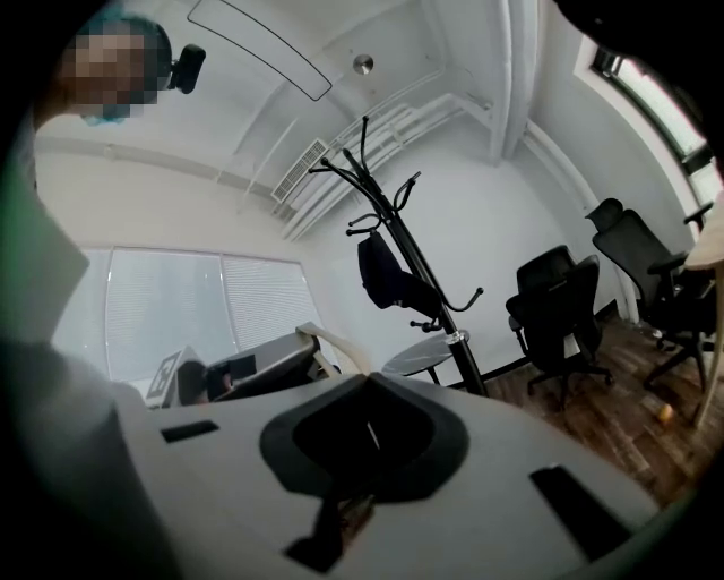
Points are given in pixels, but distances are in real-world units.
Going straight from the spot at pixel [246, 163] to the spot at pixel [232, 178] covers 38 centimeters.
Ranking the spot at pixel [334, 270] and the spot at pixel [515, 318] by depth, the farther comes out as the spot at pixel [334, 270].
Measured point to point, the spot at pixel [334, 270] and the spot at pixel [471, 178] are 212 centimeters apart.
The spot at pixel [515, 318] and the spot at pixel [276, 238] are 276 centimeters apart.
